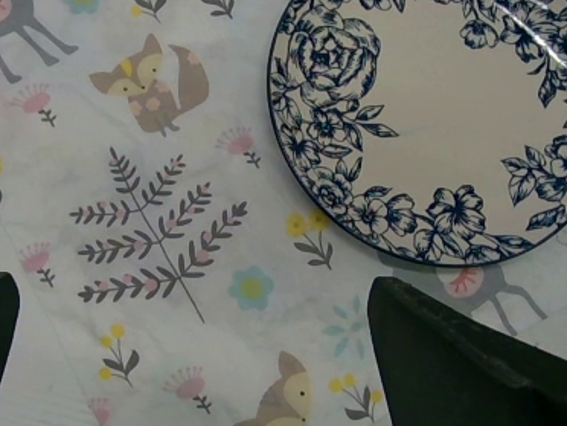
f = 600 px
From this vantage point, how far off is pixel column 113, row 87 (millimetres)? Answer in a sentence.
=> From the lens, pixel column 113, row 87 is about 361 mm away.
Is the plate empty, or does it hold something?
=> The visible part of the plate is empty.
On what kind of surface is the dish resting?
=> A white surface printed with animals and plants.
distance from camera to the plate at column 438, row 95 (millimetres)? Answer in a sentence.
=> The camera is separated from the plate at column 438, row 95 by 392 mm.
Tell me how far it is between pixel column 142, row 57 and the plate at column 438, row 95. Use millimetres. Answer in a sentence.
=> Between pixel column 142, row 57 and the plate at column 438, row 95, the distance is 189 mm.
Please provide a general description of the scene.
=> A pale plate with a dark blue floral pattern and a dark rim lies partly in view at the upper right. Beneath it is a white printed covering decorated with foxes, flowers and leafy sprigs. Dark gripper fingers are visible at the lower left and lower right edges.
